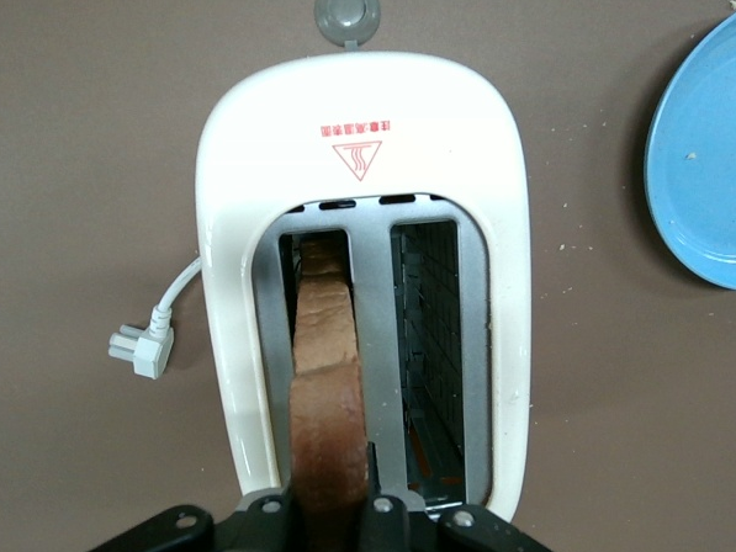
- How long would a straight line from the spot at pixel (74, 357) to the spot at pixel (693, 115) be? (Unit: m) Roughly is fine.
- 0.46 m
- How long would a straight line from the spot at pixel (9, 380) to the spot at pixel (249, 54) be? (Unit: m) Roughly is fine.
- 0.28 m
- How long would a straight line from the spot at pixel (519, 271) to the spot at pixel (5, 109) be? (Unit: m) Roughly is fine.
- 0.32 m
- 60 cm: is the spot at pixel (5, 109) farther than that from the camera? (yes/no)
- No
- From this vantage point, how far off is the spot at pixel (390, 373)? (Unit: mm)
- 190 mm
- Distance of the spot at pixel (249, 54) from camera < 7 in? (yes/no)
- No
